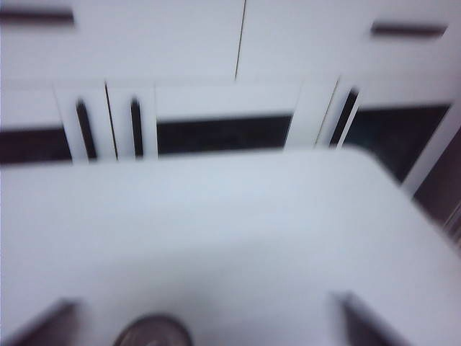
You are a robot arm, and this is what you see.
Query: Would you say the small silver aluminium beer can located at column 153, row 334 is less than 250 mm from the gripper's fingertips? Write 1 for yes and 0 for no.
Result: 1
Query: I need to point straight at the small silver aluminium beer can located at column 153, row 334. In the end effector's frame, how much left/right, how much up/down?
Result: left 49 mm; down 127 mm
